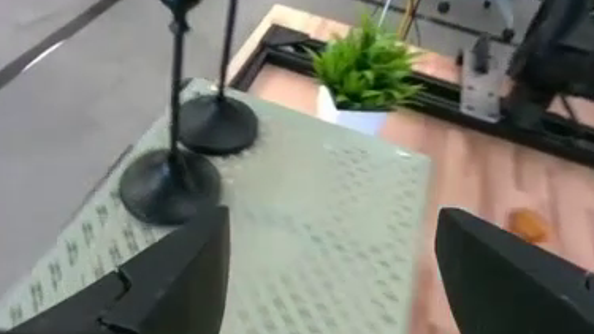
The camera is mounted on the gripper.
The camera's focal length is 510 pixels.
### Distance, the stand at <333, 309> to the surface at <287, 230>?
2.5 inches.

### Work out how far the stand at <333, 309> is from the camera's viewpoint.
12.4 inches.

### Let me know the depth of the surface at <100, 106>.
72.9 inches.

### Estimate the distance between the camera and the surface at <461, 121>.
27.9 inches.

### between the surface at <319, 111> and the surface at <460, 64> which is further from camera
The surface at <460, 64>.

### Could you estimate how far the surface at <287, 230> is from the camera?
13.8 inches.

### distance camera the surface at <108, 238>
12.6 inches.

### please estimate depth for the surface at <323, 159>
16.1 inches.

